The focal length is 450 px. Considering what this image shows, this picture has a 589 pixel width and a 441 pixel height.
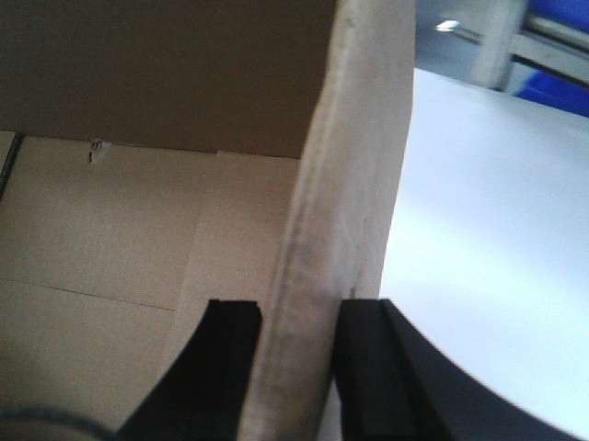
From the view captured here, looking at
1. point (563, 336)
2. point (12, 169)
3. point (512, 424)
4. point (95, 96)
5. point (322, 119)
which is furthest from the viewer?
point (563, 336)

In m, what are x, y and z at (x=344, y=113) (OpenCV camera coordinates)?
(0.010, -0.018, 0.088)

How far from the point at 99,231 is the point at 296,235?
33.6cm

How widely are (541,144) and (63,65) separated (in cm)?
56.8

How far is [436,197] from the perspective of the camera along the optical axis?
0.596 m

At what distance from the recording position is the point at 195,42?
0.726 feet

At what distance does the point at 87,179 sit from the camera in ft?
1.288

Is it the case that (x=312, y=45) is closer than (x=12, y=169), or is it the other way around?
(x=312, y=45)

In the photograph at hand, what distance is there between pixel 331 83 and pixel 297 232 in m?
0.030

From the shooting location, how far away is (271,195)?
0.351 metres

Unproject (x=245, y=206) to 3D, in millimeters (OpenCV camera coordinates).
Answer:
(-37, 1, 352)

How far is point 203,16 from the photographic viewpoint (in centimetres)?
19.8

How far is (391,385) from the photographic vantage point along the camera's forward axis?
79mm

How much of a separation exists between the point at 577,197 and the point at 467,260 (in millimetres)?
195

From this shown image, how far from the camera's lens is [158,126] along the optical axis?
13.25 inches

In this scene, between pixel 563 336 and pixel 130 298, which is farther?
pixel 563 336

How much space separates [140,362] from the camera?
1.101ft

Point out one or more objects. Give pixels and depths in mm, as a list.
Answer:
- white table (488,231): 578 mm
